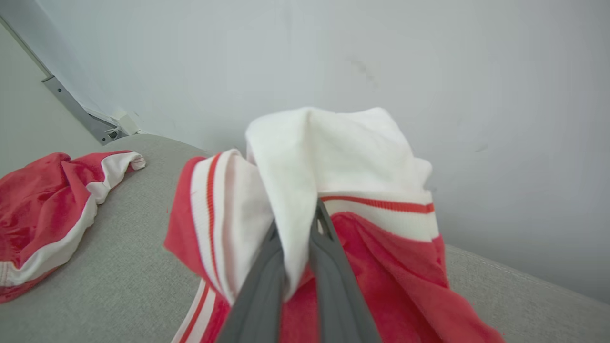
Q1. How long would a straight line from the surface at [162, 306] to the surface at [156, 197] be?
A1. 5.2 inches

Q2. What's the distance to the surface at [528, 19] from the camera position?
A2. 6.4 inches

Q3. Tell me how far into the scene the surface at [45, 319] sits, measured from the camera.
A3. 7.2 inches

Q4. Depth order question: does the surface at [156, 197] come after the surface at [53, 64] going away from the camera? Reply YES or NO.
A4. NO

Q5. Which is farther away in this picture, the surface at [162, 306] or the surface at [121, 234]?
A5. The surface at [121, 234]

